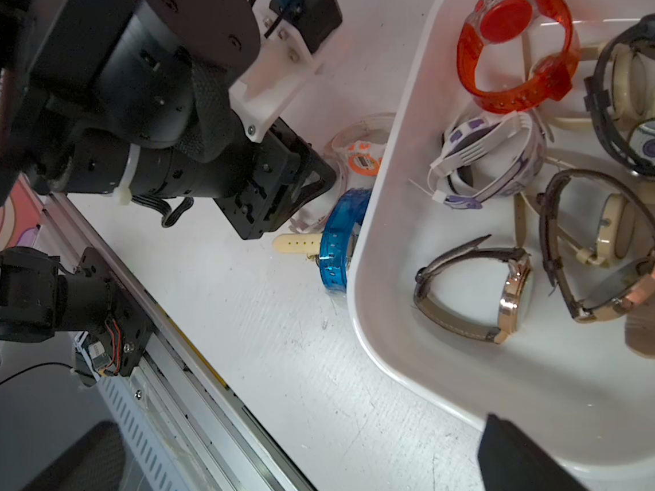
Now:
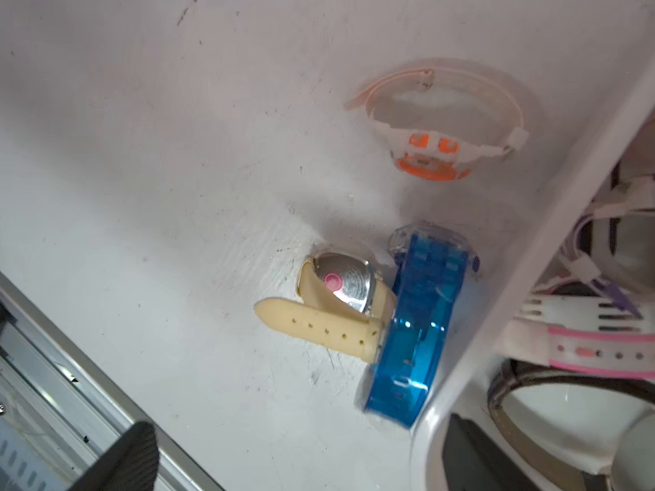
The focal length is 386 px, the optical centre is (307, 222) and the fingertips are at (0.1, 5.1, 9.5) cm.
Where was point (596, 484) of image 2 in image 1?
[493, 330]
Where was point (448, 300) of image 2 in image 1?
[358, 212]
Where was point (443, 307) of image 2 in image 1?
[355, 214]
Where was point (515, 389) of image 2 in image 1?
[429, 284]
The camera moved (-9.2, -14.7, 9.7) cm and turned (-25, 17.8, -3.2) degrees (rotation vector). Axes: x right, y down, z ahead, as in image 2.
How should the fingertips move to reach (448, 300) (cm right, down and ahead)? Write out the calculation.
Match in image 1: (358, 212)
Lens distortion: small
With the camera's turn undone = (358, 212) rotated by (25, -17.8, 3.2) degrees = (240, 27)
Shift in y = 27 − 300 = -273 px
Pixels from centre = 27 − 222 = -195 px
Depth = (focal length × move down − pixels from centre × move ahead) / shift = (386 × (-14.7) − (-195) × 9.7) / (-273) = (-5674.2 − (-1891.5)) / (-273) = -3782.7 / (-273) = 13.9 cm
Right of the camera ≈ 5.0 cm
Down from the camera ≈ 2.6 cm
Offset = (right, down, depth) − fingertips = (5.0, 2.6, 13.9) − (0.1, 5.1, 9.5) = (4.9, -2.5, 4.4) cm
Between the fingers? no
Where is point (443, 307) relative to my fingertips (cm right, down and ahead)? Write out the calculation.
Match in image 1: (355, 214)
Lens distortion: small
With the camera's turn undone = (355, 214) rotated by (25, -17.8, 3.2) degrees = (236, 29)
Shift in y = 29 − 307 = -278 px
Pixels from centre = 29 − 222 = -193 px
Depth = (focal length × move down − pixels from centre × move ahead) / shift = (386 × (-14.7) − (-193) × 9.7) / (-278) = (-5674.2 − (-1872.1)) / (-278) = -3802.1 / (-278) = 13.7 cm
Right of the camera ≈ 4.8 cm
Down from the camera ≈ 2.8 cm
Offset = (right, down, depth) − fingertips = (4.8, 2.8, 13.7) − (0.1, 5.1, 9.5) = (4.7, -2.3, 4.2) cm
Between the fingers? no
